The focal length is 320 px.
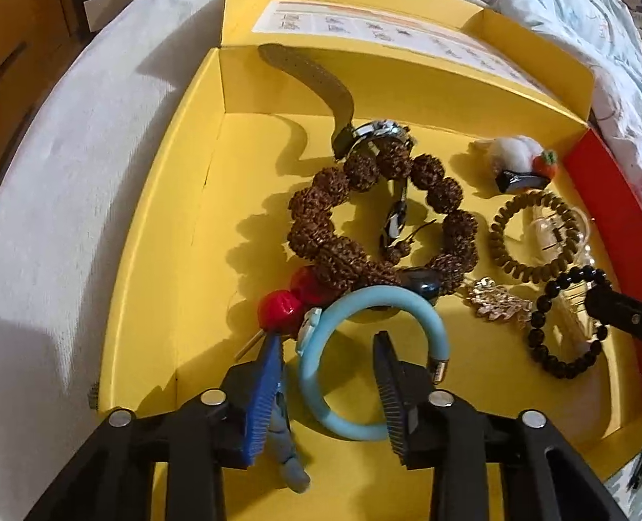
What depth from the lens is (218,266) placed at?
0.485 ft

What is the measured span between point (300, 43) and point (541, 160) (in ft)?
0.584

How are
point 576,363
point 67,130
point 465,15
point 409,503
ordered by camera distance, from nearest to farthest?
point 409,503, point 576,363, point 67,130, point 465,15

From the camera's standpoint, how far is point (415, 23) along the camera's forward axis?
10.73 inches

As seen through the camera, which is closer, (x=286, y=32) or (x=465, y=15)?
(x=286, y=32)

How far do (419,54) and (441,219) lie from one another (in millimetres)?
125

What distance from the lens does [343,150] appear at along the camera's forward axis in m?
0.159

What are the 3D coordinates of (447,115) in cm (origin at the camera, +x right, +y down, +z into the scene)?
(9.6, -11.1, 20.9)

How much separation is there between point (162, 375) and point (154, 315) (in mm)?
24

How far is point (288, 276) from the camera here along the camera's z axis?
15.0 centimetres

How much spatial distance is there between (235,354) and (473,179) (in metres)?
0.185

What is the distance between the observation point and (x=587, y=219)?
20.6 cm

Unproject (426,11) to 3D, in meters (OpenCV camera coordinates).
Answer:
(0.145, -0.344, 0.318)

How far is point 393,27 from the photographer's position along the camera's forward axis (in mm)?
232

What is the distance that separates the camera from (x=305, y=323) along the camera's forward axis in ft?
0.369

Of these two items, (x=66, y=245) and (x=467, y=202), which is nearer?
(x=66, y=245)

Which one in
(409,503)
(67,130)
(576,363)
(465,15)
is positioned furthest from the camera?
(465,15)

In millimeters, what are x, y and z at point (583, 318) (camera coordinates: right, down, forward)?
(161, 36, 142)

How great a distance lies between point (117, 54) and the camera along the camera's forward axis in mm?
214

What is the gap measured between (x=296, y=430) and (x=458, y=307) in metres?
0.098

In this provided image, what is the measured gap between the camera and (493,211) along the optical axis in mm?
185

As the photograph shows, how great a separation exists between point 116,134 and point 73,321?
0.123m

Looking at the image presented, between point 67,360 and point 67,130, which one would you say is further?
point 67,130
